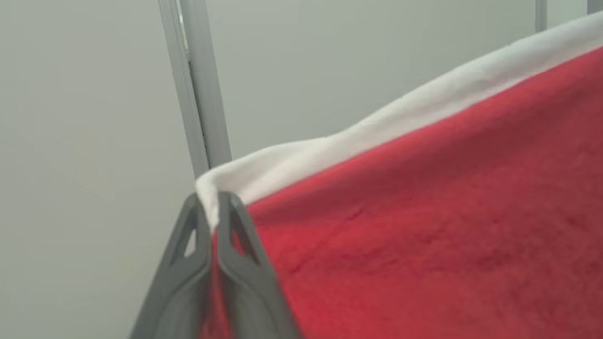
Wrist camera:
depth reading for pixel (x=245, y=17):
26.6 inches
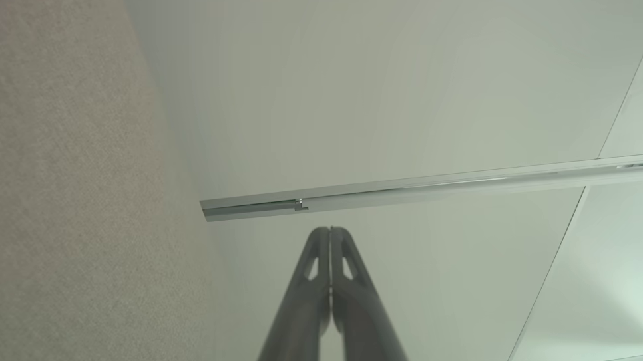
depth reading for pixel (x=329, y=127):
28.4 inches
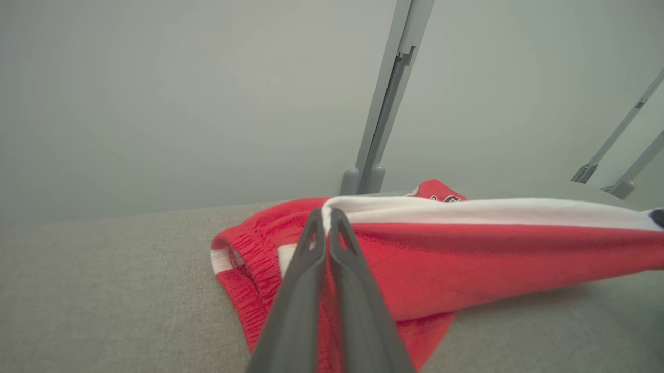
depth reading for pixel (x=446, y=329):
6.8 inches
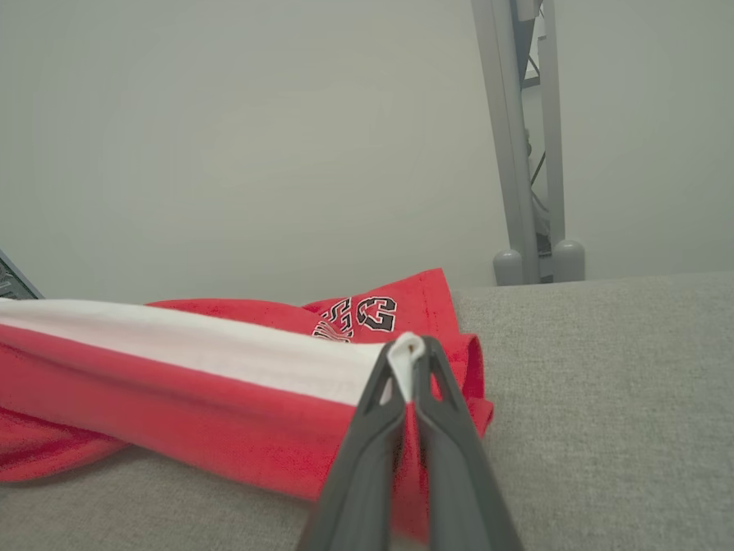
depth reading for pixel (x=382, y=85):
19.0 inches
